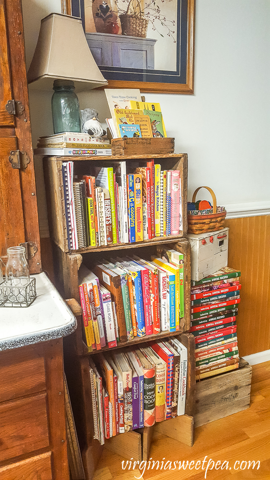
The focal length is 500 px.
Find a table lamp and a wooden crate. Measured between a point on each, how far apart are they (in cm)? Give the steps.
Table lamp: pixel (64, 55), depth ≈ 149.3 cm
Wooden crate: pixel (223, 394), depth ≈ 188.9 cm
Offset in the image plane ≈ 125.3 cm
Depth offset = 188.9 - 149.3 = 39.6 cm
Straight-line distance = √(offset in the image plane² + depth offset²) = √(125.3² + 39.6²) = 131.4 cm
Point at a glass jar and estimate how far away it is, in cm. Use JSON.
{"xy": [17, 274], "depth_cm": 137.0}
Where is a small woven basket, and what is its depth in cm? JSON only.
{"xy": [206, 220], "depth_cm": 175.3}
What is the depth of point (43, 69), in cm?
148.1
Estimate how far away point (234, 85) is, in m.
1.97
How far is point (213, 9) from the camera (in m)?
1.87
